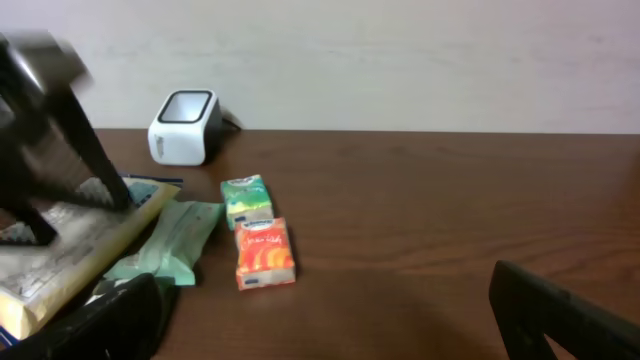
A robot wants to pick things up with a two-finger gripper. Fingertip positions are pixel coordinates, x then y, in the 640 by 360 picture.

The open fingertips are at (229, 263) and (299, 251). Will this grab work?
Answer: Yes

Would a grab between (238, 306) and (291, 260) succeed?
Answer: No

